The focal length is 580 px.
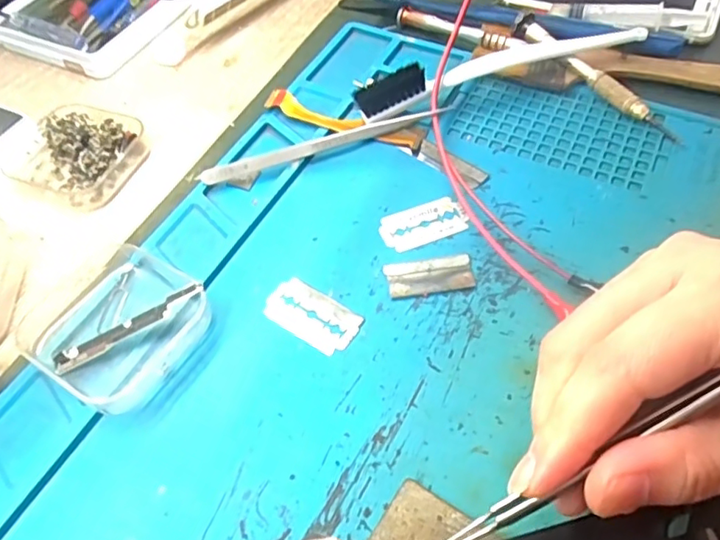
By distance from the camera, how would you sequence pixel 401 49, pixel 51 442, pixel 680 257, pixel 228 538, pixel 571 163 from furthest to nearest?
1. pixel 401 49
2. pixel 571 163
3. pixel 51 442
4. pixel 228 538
5. pixel 680 257

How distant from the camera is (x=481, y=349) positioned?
0.238 meters

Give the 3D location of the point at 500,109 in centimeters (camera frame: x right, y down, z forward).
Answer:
(7.9, -9.0, 32.3)

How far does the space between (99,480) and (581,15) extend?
0.360 meters

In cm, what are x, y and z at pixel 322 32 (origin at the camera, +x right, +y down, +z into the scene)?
(-2.4, -15.5, 37.7)

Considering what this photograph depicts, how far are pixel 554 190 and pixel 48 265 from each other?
0.251 m

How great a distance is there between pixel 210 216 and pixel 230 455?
11.9 cm

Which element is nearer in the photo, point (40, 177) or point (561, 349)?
point (561, 349)

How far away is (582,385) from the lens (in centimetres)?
16.3

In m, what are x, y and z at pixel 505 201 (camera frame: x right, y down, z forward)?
(0.071, -0.033, 0.283)

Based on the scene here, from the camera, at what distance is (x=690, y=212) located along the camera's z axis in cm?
27.2

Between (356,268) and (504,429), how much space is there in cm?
9.5

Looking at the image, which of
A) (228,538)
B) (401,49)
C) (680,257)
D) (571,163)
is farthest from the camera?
(401,49)

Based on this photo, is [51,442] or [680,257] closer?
[680,257]

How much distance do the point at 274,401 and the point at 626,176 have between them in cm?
20.4

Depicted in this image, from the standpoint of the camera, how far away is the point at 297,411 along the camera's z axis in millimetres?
227

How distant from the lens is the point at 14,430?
224 millimetres

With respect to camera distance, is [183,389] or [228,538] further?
[183,389]

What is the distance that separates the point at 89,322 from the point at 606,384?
0.205 meters

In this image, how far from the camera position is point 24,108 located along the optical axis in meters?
0.360

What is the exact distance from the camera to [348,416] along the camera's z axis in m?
0.224

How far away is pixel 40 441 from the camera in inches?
8.75

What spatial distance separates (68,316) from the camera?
25.0cm
